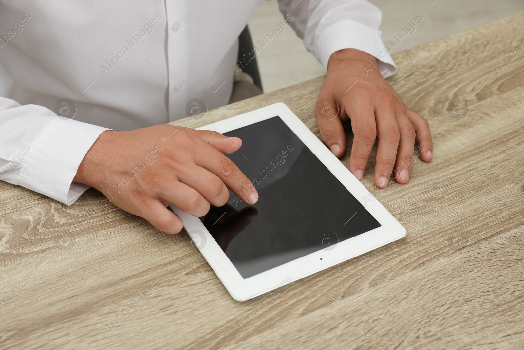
Work out how far the white tablet at (287,208) is from the camera's viewpoint. Report lengths in cm.
=> It's 56 cm away.
How far into the scene is the shirt cuff at (59,159), counting from the camera? Report lengths in cm.
=> Around 56 cm.
Can you tell how far the surface at (511,201) is from the camera? Report lengths in cm.
=> About 59 cm from the camera.
